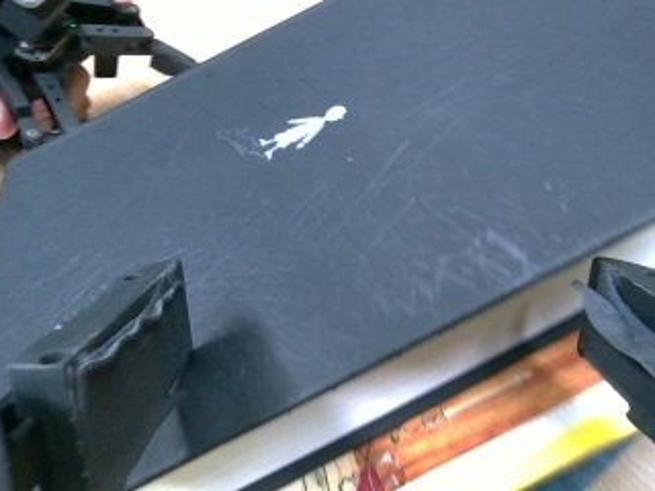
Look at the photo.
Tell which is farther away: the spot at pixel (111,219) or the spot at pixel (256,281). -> spot at pixel (111,219)
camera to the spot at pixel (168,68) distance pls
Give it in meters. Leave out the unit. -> 0.345
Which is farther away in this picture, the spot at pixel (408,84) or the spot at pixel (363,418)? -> spot at pixel (408,84)
